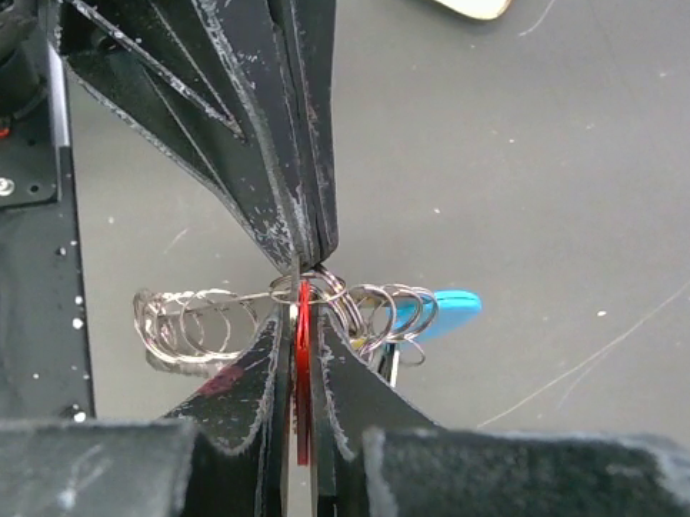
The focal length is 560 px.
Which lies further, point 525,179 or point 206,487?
point 525,179

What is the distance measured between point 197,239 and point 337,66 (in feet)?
0.68

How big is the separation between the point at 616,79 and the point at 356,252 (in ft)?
1.09

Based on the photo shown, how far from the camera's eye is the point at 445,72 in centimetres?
52.4

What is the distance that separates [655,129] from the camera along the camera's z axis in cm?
55.0

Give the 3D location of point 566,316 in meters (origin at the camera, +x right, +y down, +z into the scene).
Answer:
(0.181, 0.047, 0.468)

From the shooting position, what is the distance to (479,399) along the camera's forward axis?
1.418 ft

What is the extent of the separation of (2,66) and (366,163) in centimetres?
28.2

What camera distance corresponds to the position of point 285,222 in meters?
0.12

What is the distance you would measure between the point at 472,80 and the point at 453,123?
0.05 metres

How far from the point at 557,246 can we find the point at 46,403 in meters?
0.42

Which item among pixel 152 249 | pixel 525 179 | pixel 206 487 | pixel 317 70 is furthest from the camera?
pixel 525 179

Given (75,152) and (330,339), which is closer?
(330,339)

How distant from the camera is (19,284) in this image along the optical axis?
1.271 ft

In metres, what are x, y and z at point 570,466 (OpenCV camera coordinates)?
(0.013, 0.012, 0.034)

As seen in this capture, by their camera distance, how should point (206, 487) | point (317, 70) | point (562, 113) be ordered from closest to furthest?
point (206, 487) → point (317, 70) → point (562, 113)

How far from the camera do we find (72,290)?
39.6 cm

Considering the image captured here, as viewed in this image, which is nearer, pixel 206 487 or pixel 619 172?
pixel 206 487

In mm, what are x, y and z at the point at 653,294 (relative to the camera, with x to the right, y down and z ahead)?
(264, 31, 491)

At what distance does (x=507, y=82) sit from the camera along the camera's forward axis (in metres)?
0.53

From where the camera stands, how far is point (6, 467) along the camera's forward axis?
1.24 inches

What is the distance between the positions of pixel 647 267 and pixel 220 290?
36.7 centimetres

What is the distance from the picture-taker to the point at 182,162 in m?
0.14
